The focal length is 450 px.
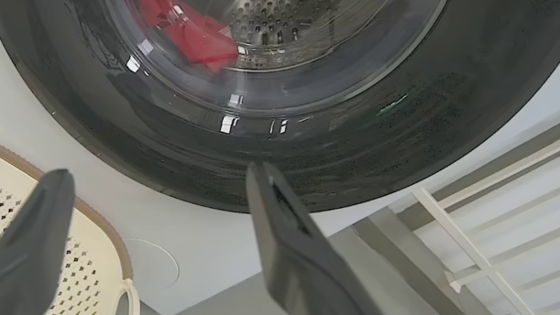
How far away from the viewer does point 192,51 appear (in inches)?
18.27

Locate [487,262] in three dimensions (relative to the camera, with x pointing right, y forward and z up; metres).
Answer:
(0.700, 1.810, -0.355)

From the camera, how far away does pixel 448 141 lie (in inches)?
16.80

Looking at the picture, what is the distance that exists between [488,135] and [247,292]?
58.9 centimetres

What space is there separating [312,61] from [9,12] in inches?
11.46

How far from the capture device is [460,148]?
42.7 centimetres

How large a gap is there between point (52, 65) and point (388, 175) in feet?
1.043

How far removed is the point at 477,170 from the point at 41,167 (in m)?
1.430

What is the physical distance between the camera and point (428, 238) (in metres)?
1.790

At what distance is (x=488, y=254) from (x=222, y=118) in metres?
1.619

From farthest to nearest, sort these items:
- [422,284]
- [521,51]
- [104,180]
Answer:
[422,284] → [104,180] → [521,51]

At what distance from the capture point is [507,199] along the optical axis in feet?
5.576

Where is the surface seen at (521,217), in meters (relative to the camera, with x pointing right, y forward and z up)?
(0.781, 1.733, -0.190)

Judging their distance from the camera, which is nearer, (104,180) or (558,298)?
(104,180)

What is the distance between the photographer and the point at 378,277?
1.476 m

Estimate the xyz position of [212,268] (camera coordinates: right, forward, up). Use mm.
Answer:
(-87, 589, -141)

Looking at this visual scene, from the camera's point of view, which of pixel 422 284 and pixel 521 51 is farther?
pixel 422 284

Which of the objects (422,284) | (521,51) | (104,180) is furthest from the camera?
(422,284)

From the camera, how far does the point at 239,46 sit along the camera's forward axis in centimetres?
48.0

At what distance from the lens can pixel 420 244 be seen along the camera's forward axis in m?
1.763

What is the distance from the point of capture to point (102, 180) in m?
0.493

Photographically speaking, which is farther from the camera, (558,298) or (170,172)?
(558,298)

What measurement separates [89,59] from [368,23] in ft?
0.855
